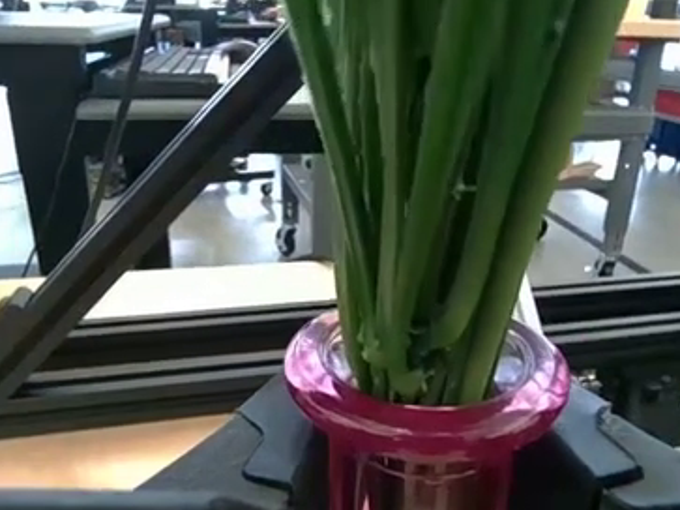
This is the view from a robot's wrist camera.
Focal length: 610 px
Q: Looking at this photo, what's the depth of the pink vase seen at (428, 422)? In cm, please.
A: 7 cm
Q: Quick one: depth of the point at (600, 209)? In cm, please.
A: 284 cm
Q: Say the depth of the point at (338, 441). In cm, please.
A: 8 cm
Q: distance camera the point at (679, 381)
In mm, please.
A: 337 mm
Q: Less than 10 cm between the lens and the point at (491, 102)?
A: yes
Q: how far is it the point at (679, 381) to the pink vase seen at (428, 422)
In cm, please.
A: 33 cm
